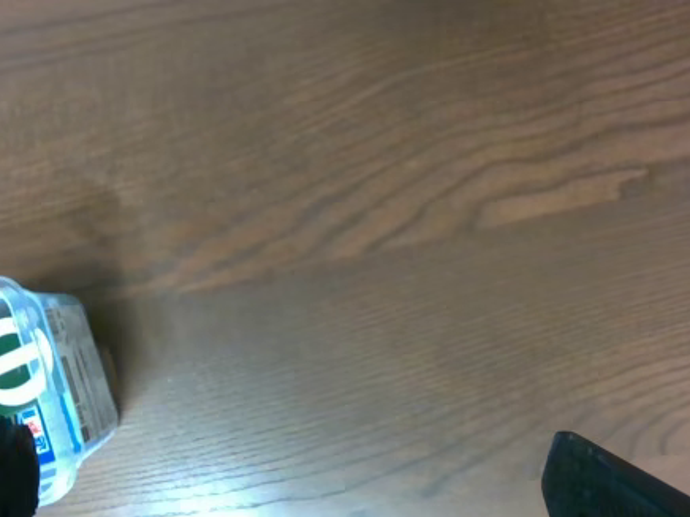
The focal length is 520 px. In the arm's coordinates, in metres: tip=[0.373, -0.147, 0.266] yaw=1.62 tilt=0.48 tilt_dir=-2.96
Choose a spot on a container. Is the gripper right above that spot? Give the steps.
Container: at (60, 402)
Spot straight below the gripper: (318, 347)
Gap right in the picture ≈ -0.148 m
Gap up in the picture ≈ -0.026 m
Picture right, in the arm's axes = (cos(yaw), sin(yaw)) = (cos(1.62), sin(1.62)) = (-0.049, 0.999)
Picture up, in the arm's axes = (-sin(yaw), cos(yaw)) = (-0.999, -0.049)
Move = gap right · picture right + gap up · picture up = -0.148 · (-0.049, 0.999) + (-0.026) · (-0.999, -0.049) = (0.033, -0.147) m
Goal = tip + move = (0.373, -0.147) + (0.033, -0.147) = (0.406, -0.294) m
Distance to move = √(0.033² + (-0.147)²) = 0.151 m
Lined up (within 0.02 m)? 0.151 ≥ 0.02, so no
